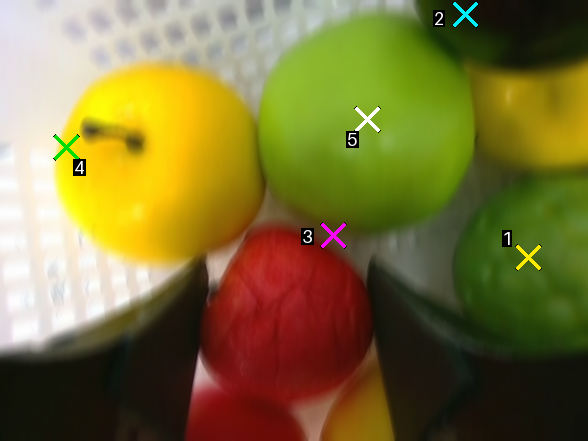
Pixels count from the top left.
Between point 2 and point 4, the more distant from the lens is point 4.
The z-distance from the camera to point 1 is 4.6 inches.
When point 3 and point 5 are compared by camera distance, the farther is point 3.
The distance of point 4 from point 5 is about 4.0 inches.
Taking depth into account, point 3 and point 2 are 4.4 inches apart.
